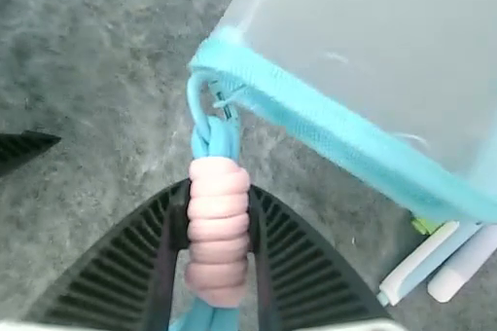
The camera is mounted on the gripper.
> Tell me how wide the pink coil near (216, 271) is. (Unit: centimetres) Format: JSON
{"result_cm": 1.6}
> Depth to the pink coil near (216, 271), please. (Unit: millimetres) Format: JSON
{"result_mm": 115}
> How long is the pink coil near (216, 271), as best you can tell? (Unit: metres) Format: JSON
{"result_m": 0.040}
